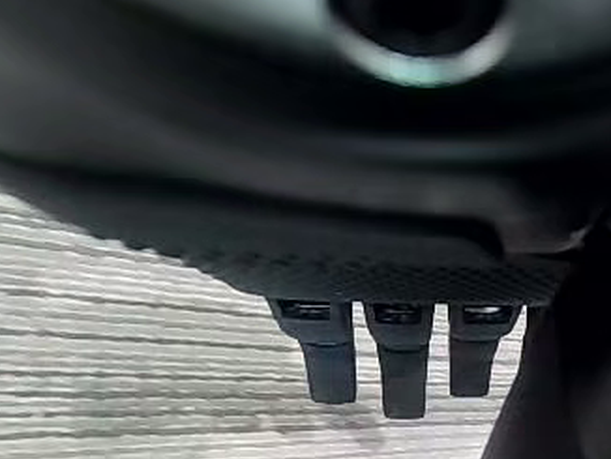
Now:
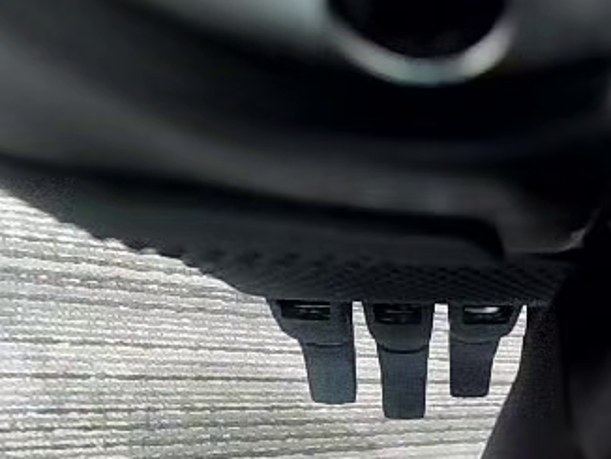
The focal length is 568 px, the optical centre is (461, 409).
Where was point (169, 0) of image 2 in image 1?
on the gripper
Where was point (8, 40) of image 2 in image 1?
on the gripper
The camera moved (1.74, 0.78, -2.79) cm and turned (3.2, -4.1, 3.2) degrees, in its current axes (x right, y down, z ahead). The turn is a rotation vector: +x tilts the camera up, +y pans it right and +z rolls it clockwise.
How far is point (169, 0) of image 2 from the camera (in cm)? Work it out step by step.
Same point in image 1: it moves with the camera, so can't triangulate
Depth by eye ≈ 3.7 cm
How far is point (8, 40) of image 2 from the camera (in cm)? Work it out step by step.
Same point in image 1: it moves with the camera, so can't triangulate
Depth by eye ≈ 3.9 cm
